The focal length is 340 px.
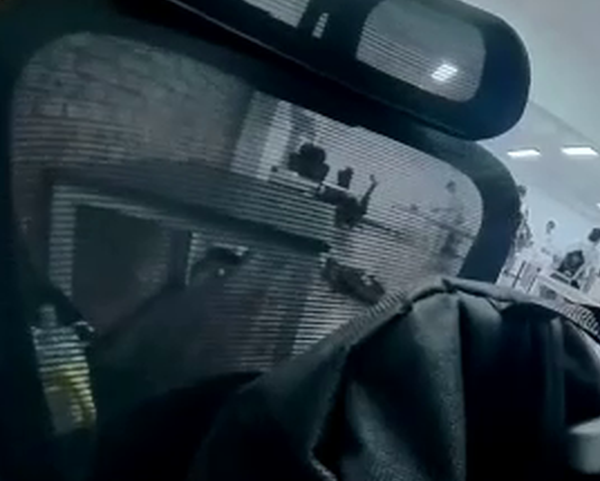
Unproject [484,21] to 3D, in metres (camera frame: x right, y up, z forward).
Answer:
(0.166, 0.239, 0.303)

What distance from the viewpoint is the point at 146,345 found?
0.25 metres

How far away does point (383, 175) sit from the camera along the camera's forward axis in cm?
32.5

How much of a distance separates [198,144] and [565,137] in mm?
3658

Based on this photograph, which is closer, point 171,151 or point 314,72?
point 171,151

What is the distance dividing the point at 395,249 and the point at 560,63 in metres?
3.14

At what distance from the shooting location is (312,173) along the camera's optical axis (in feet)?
0.99

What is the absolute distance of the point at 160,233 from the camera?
25.2 centimetres

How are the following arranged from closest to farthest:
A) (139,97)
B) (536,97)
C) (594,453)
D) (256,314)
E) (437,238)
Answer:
(594,453), (139,97), (256,314), (437,238), (536,97)

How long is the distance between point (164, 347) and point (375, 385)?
0.21 meters

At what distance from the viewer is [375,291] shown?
0.32 meters

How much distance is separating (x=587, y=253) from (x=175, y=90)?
4386 millimetres

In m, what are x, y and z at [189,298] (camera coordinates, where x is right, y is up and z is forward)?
(-0.083, -0.040, 0.261)

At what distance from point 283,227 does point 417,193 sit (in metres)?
0.14

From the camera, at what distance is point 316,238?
30.3cm

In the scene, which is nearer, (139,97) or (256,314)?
(139,97)

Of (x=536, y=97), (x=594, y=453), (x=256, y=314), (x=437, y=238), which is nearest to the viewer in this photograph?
(x=594, y=453)

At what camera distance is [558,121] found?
2.50 metres

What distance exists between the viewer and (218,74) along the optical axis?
0.862 feet

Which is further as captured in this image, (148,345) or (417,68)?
(417,68)

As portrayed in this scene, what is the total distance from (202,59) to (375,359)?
25.4 centimetres

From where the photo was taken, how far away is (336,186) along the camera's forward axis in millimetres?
310

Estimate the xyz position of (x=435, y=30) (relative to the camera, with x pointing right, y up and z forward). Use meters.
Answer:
(0.113, 0.211, 0.302)
